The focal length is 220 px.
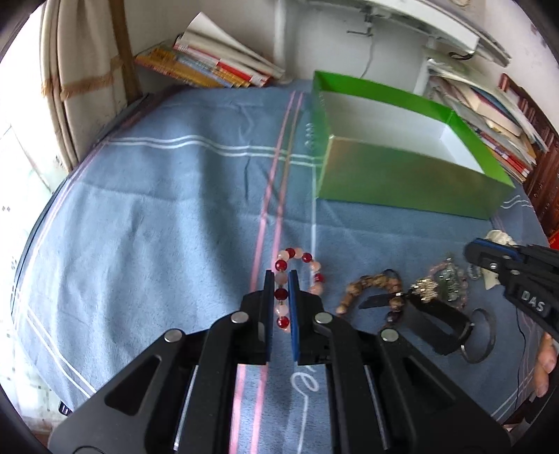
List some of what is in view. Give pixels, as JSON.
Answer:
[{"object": "red-and-pink bead bracelet", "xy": [299, 276]}]

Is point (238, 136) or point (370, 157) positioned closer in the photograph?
point (370, 157)

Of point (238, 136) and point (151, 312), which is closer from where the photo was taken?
point (151, 312)

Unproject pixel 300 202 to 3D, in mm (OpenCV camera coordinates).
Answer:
(20, -19, 204)

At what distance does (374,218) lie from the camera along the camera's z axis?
0.644 feet

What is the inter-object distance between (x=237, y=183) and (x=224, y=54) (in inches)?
11.20

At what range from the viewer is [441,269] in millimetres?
163

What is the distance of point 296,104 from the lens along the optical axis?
324 millimetres

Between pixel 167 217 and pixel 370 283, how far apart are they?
190 mm

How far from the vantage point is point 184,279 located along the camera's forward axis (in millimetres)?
155

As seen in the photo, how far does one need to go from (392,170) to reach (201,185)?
0.182 meters

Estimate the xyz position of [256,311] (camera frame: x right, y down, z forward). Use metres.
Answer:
(-0.009, 0.036, 0.082)

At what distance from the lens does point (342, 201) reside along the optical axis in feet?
0.678

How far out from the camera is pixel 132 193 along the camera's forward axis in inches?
8.10

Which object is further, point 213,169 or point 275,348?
point 213,169

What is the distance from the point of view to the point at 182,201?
0.196 meters

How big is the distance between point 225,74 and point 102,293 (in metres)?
0.409

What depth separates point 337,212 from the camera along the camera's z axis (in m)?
0.199
